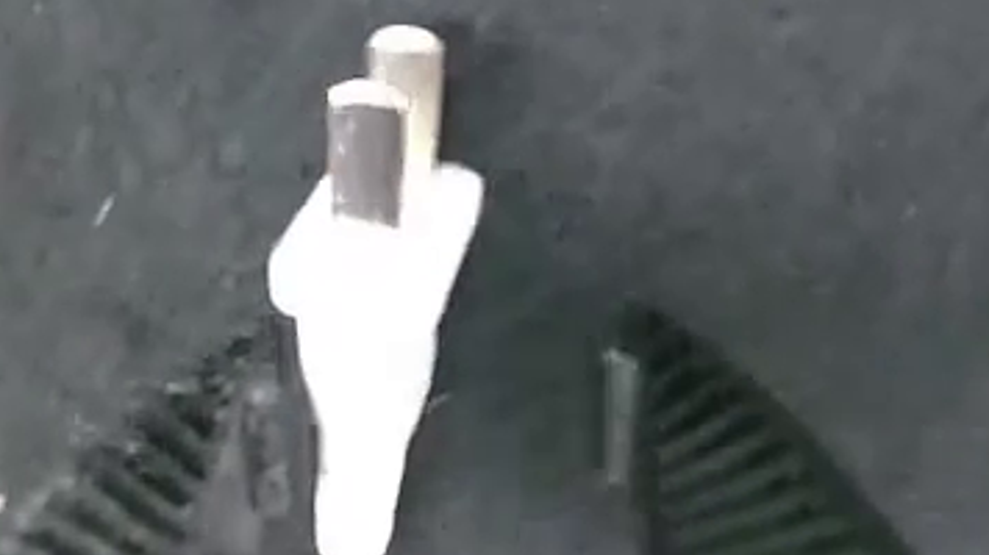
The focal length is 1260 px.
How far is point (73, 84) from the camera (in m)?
0.116
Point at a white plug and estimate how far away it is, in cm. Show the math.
Location: (365, 265)
Edge pixels: (271, 269), (439, 315)
Span in pixels = sqrt((439 - 271)**2 + (315 - 269)**2) = 174 px
Actual span ~ 1.6 cm
Depth = focal length * actual span / span in pixels = 1260 * 1.6 / 174 = 11.6 cm
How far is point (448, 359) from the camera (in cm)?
12.8
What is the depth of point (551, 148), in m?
0.119
